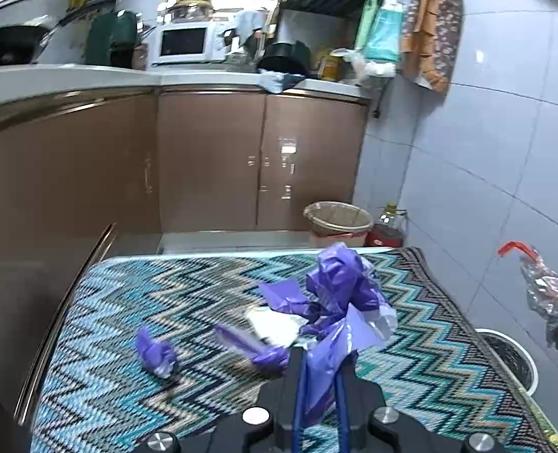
I need the actual distance from point (328, 165) to the zigzag-patterned cloth near (112, 389), not the on-screen one. Give it in millimetres. Roughly is fine.

It's about 1288 mm.

i need the depth for the zigzag-patterned cloth near (112, 389)
Give it in millimetres. Roughly is fine.

About 267 mm.

What is the depth value of point (347, 112) in millimetres? Roughly is fine.

Roughly 1304 mm from the viewpoint.

For the crumpled purple plastic bag near (343, 298) and the counter near (453, 353), whose distance to the camera is larger?

My answer is the counter.

